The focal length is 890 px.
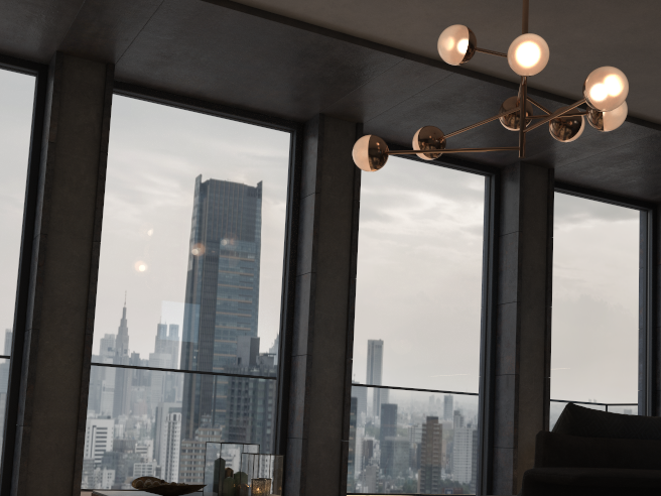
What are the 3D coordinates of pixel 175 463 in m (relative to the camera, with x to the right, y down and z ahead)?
(-1.07, 1.49, 6.07)

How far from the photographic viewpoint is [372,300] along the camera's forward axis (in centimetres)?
704

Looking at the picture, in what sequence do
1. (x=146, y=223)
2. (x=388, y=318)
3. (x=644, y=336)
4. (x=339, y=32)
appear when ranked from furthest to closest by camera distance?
(x=644, y=336) → (x=388, y=318) → (x=146, y=223) → (x=339, y=32)

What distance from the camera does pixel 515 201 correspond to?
7569 millimetres

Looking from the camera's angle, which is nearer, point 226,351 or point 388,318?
point 226,351

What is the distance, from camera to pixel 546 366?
7.40 m

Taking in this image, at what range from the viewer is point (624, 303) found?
8.35m

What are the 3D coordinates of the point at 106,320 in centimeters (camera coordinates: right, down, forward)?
(-152, 49, 601)

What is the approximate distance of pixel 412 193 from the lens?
7.39m

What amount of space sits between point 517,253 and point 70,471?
398cm

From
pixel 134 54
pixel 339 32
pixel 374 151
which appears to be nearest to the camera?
pixel 374 151

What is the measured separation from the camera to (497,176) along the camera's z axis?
7.79 metres

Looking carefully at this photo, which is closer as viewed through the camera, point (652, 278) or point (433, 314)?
point (433, 314)

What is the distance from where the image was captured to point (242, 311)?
6.50m

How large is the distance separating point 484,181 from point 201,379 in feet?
10.1

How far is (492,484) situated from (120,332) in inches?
131

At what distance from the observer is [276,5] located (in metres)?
5.23

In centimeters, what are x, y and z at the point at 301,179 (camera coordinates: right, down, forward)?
(-22, -51, 684)

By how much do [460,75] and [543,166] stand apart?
6.88ft

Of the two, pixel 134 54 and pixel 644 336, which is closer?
pixel 134 54

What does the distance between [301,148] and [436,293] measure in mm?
1638

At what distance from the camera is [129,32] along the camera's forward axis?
5.56m

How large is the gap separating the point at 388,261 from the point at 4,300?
2954 mm
